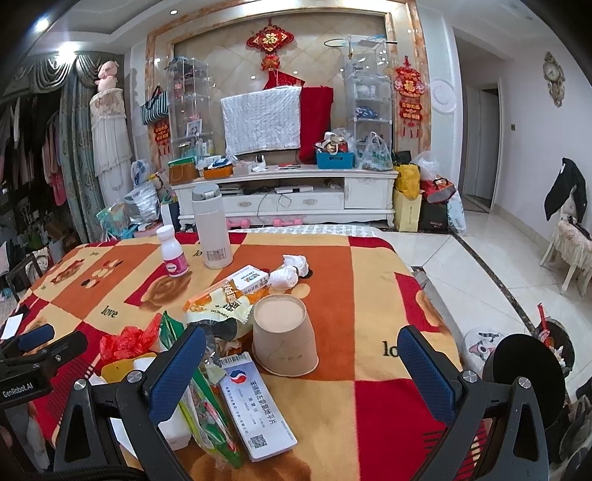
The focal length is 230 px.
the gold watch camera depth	No gold watch visible
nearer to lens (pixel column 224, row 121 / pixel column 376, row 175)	Pixel column 376, row 175
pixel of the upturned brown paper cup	column 284, row 339
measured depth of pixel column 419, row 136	1.66 metres
